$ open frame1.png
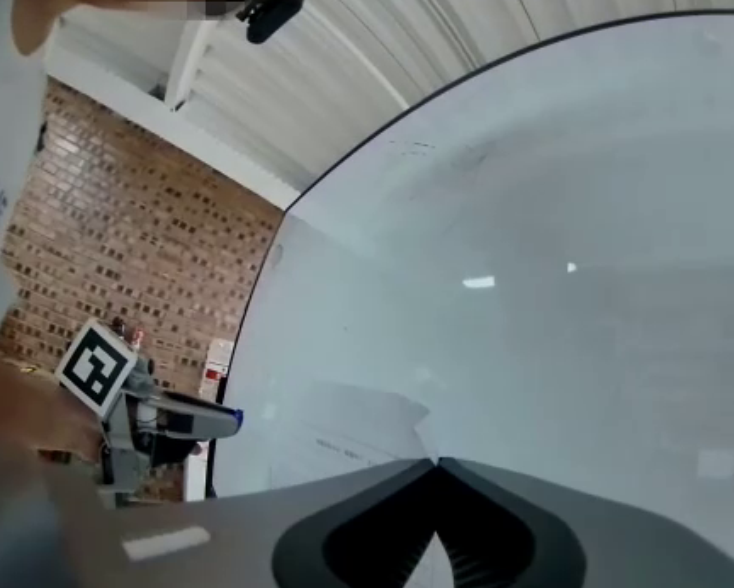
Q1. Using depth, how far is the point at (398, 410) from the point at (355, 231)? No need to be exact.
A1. The distance separating the point at (398, 410) and the point at (355, 231) is roughly 10 in.

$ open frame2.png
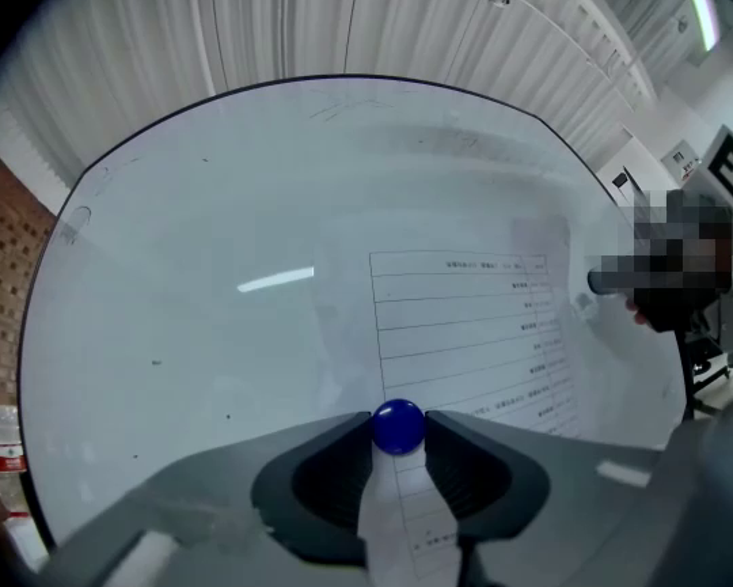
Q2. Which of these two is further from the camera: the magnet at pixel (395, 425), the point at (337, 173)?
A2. For the magnet at pixel (395, 425) versus the point at (337, 173), the deeper object is the point at (337, 173).

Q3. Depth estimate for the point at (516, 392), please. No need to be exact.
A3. Measured from the camera, the point at (516, 392) is 5 in away.

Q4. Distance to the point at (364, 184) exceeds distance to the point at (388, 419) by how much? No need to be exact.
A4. From the camera, the point at (364, 184) is more distant than the point at (388, 419) by 3 in.

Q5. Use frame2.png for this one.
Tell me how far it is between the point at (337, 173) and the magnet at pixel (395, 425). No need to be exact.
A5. The point at (337, 173) and the magnet at pixel (395, 425) are 8 in apart.

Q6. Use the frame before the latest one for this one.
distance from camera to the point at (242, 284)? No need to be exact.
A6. The point at (242, 284) appears at a camera distance of 69 in.

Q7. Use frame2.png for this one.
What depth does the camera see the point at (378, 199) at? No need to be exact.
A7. The point at (378, 199) sits 6 in from the camera.

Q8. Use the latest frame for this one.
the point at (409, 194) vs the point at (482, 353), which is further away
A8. Comparing the point at (409, 194) with the point at (482, 353), the object at greater depth is the point at (409, 194).

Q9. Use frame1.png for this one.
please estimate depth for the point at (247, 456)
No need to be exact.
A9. The distance from the camera to the point at (247, 456) is 16 in.

